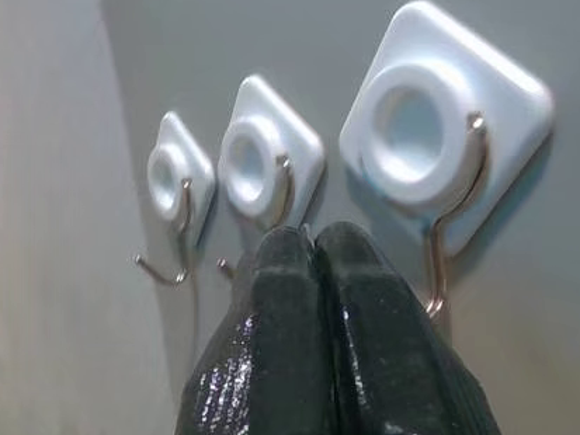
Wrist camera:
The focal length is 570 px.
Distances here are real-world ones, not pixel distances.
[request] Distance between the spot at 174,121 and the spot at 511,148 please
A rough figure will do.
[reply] 14cm
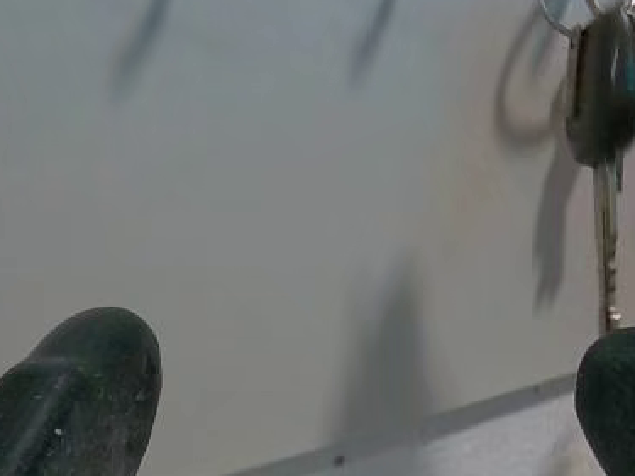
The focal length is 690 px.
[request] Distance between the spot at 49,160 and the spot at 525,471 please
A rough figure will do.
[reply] 20cm
